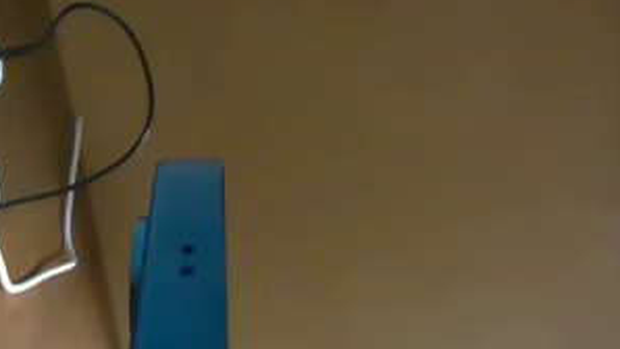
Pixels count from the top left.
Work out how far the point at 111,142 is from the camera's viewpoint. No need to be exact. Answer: 93 cm
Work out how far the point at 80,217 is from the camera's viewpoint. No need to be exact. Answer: 90 cm
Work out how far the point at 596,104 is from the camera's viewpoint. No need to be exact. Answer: 93 cm
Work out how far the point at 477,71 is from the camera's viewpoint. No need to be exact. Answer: 91 cm
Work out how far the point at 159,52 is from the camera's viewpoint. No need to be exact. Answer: 91 cm
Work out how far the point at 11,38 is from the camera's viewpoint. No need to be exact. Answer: 75 cm
